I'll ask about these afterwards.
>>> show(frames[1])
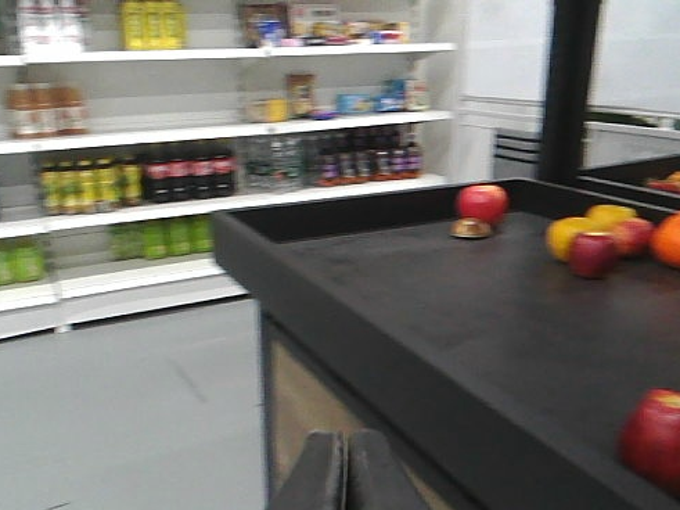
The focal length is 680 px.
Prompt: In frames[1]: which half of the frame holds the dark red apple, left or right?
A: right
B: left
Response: A

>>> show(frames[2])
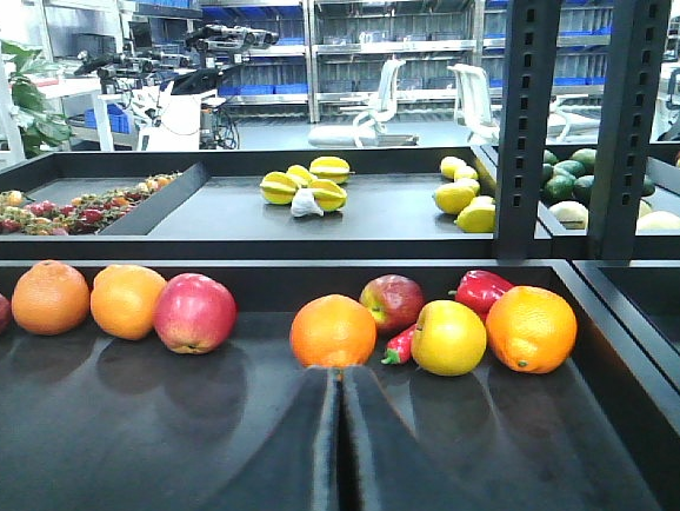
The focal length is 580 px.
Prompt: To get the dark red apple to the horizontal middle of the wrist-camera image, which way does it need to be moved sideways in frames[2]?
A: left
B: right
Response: B

